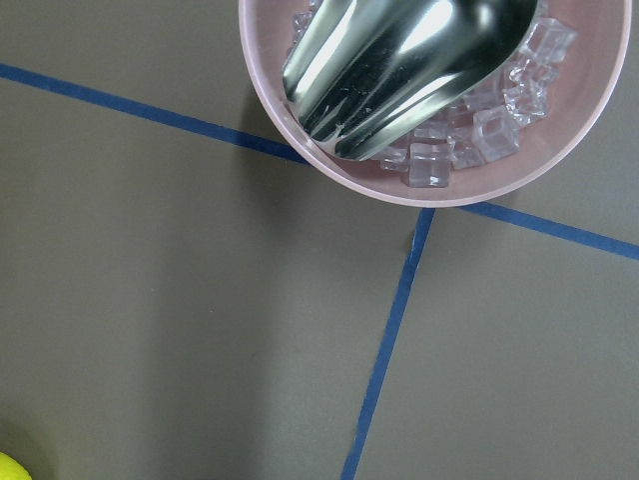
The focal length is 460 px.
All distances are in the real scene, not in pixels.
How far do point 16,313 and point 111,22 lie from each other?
0.227 meters

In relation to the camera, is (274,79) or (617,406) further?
(617,406)

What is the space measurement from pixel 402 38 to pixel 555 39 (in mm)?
98

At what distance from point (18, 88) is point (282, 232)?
0.720ft

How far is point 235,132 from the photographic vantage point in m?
0.336

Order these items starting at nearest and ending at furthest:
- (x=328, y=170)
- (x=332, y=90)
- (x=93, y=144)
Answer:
(x=328, y=170) → (x=332, y=90) → (x=93, y=144)

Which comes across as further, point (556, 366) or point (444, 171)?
point (556, 366)

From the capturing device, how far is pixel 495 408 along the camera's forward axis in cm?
34.6

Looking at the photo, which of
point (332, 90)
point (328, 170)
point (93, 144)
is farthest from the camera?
point (93, 144)

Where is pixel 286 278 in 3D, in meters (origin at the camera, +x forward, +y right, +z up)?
(0.342, -0.026, -0.030)

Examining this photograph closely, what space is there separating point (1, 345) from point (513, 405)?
0.389m

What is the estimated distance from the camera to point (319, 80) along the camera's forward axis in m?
0.266

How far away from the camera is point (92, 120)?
1.106 ft

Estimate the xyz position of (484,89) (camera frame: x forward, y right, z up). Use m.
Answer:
(0.282, 0.100, 0.091)

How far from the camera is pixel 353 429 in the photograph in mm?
348

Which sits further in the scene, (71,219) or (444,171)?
(71,219)

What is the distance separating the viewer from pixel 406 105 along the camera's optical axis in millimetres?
262

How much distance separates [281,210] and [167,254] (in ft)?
0.298

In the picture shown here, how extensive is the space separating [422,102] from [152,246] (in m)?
0.216

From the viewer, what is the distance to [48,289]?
1.133 feet

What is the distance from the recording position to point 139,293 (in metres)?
0.345

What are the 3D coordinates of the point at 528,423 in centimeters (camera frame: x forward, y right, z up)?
(34.6, 15.6, -13.9)

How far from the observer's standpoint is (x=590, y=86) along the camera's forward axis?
0.828 feet
